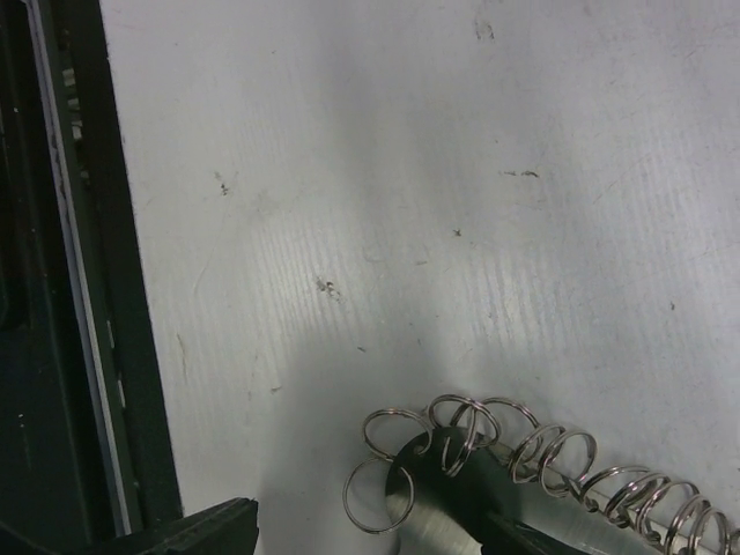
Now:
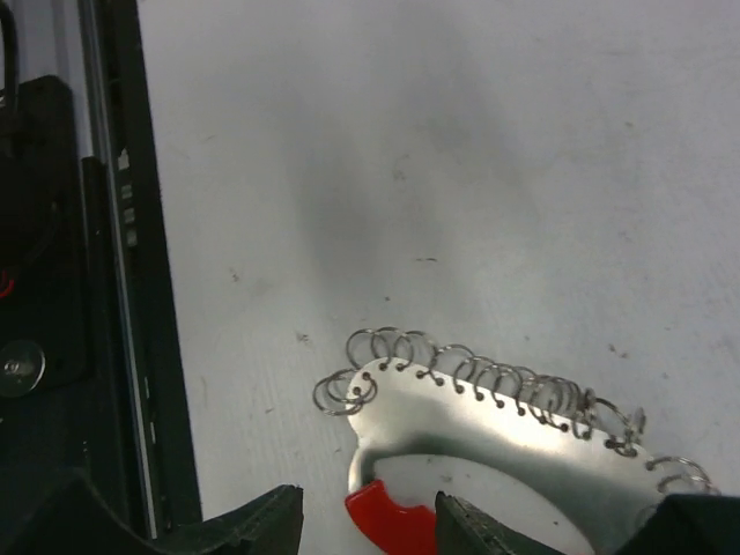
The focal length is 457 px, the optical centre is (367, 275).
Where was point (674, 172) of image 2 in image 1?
out of view
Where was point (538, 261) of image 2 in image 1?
[706, 186]
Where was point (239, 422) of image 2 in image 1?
[234, 403]
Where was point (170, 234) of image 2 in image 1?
[124, 115]
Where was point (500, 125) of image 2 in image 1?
out of view
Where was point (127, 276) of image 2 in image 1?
[64, 180]
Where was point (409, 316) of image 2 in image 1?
[491, 262]
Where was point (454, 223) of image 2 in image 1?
[573, 116]
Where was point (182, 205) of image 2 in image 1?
[140, 69]
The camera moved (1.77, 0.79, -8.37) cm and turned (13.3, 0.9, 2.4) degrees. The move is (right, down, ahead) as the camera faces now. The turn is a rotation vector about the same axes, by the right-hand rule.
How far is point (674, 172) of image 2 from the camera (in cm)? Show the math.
Same point in image 1: out of view, so can't triangulate
Estimated depth ≈ 23.6 cm
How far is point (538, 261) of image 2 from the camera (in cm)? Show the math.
Same point in image 1: (706, 186)
Lens distortion: small
With the camera's turn undone = (706, 186) rotated by (-13.3, -0.9, -2.4) degrees = (686, 280)
Disparity in x = 686 - 538 = 148 px
Pixels from centre = 686 - 367 = 319 px
Depth = (focal length * move right - pixels from centre * move ahead) / disparity = (457 * 1.77 - 319 * (-8.37)) / 148 = (808.89 - (-2670.03)) / 148 = 3478.92 / 148 = 23.5 cm
